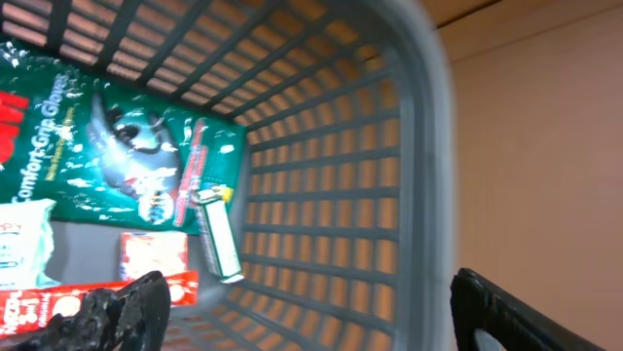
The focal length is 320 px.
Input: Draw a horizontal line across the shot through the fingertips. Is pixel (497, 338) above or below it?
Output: In the shot, pixel (497, 338) is below the fingertips.
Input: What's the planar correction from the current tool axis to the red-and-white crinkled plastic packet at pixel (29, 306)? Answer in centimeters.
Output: Move 21.0 cm left and 11.7 cm down.
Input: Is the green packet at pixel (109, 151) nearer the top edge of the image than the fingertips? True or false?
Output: True.
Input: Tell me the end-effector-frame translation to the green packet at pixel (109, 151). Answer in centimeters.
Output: The gripper should go 18.9 cm left, 3.6 cm down and 20.0 cm forward.
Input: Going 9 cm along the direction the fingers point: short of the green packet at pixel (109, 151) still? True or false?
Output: true
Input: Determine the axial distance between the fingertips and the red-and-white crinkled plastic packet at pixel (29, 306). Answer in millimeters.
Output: That'd be 95 mm.
